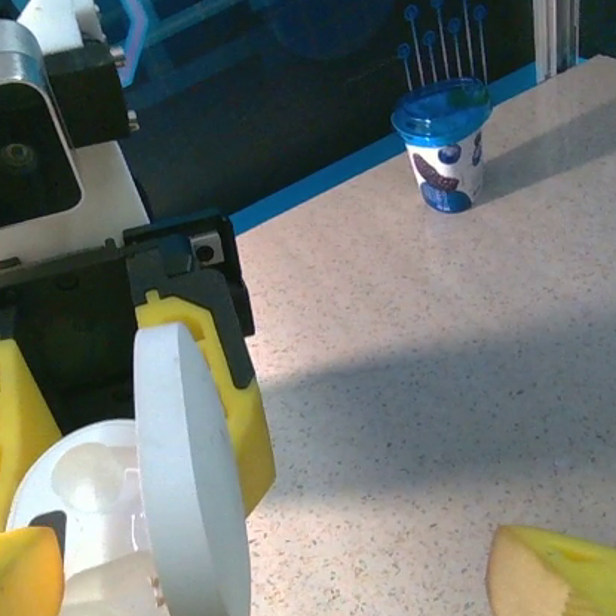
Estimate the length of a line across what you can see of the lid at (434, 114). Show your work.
Physical size ≈ 9.3 cm
Edge pixels: (392, 123), (490, 103)
Size in pixels = √((490 − 392)² + (123 − 103)²) = 100 px
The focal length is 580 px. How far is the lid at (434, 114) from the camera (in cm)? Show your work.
Depth = focal length × physical size / size in pixels = 580 × 9.3 / 100 = 53.9 cm
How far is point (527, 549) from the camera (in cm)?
7.9
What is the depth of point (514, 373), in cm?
44.8
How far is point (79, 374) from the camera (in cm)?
18.5
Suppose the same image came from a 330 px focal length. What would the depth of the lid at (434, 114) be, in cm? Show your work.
Depth = focal length × physical size / size in pixels = 330 × 9.3 / 100 = 30.7 cm
